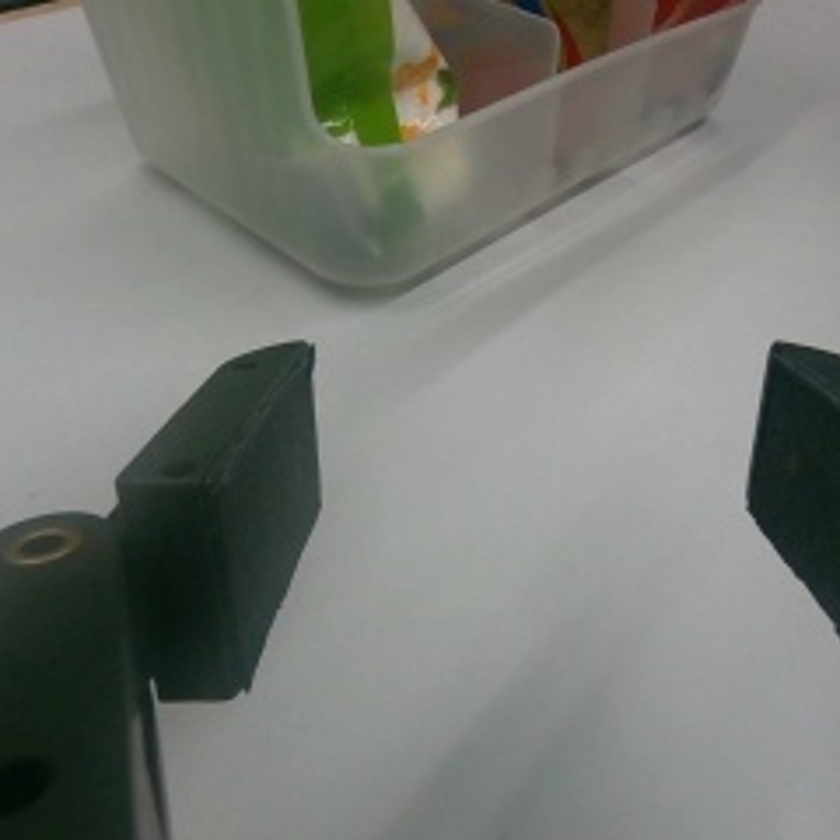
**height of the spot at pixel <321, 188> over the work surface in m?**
0.04 m

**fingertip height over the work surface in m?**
0.07 m

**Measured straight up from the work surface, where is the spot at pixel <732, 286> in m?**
0.00 m

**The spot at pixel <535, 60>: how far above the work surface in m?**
0.05 m

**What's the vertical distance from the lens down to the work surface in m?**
0.14 m

